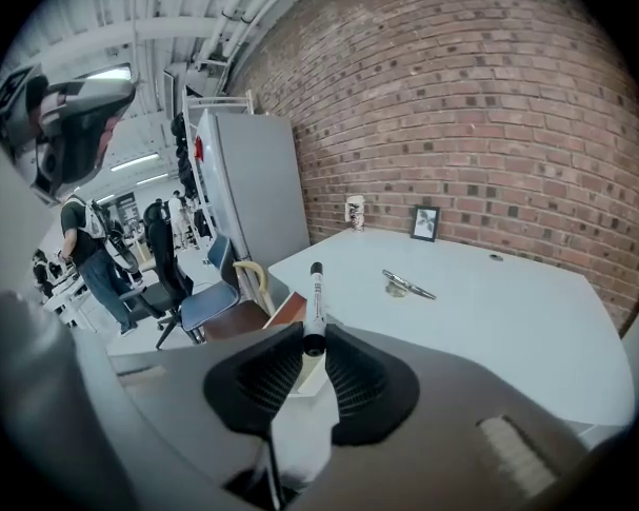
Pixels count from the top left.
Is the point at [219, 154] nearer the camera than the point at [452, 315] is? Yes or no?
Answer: no
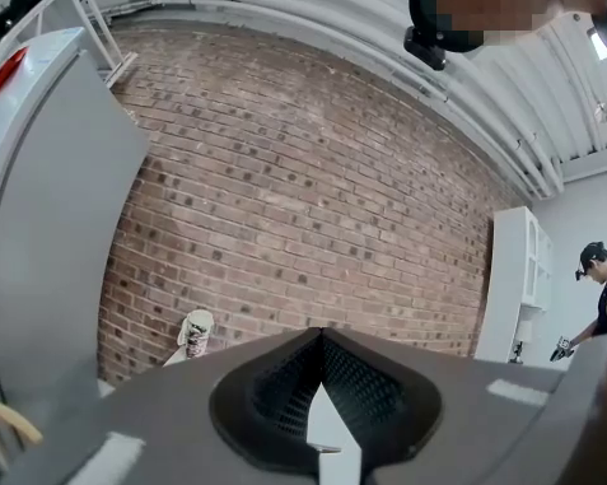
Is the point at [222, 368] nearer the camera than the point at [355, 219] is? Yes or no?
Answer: yes
